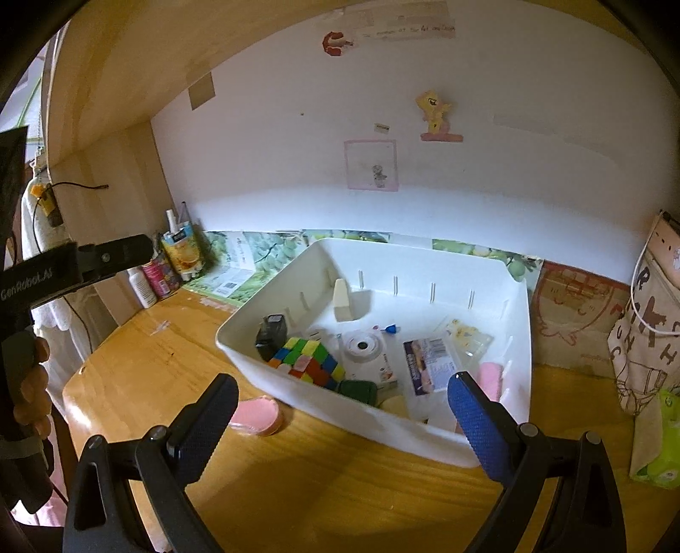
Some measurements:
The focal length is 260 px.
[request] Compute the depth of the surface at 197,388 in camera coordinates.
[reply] 320 millimeters
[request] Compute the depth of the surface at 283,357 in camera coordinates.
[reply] 270 millimeters
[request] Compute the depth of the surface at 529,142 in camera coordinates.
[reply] 196 millimeters
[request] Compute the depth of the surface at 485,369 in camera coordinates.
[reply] 254 millimeters
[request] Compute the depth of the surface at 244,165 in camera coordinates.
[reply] 396 millimeters
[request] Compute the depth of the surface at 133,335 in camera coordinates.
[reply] 444 millimeters
